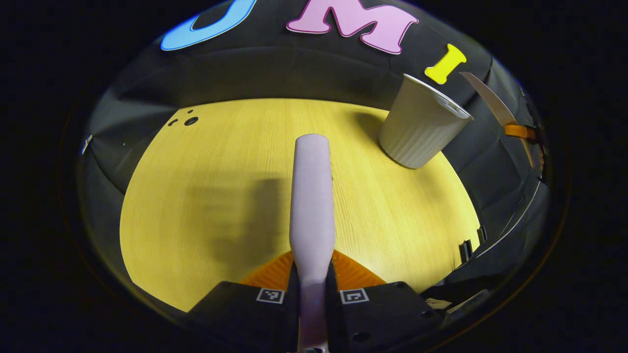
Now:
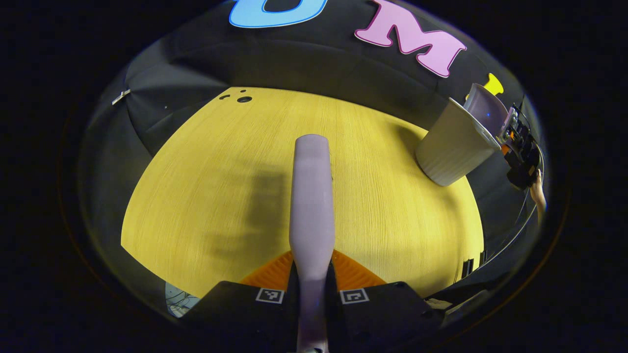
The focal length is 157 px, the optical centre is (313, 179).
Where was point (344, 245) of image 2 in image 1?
hidden
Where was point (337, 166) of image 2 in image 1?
hidden
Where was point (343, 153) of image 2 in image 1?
hidden
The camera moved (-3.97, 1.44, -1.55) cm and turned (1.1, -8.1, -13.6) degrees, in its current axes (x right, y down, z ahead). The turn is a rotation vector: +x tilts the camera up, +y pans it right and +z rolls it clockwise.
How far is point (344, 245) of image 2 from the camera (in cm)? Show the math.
Same point in image 1: hidden, so can't triangulate
Depth by eye ≈ 22.0 cm
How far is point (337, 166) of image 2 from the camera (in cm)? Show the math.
Same point in image 1: hidden, so can't triangulate
Depth by eye ≈ 31.6 cm
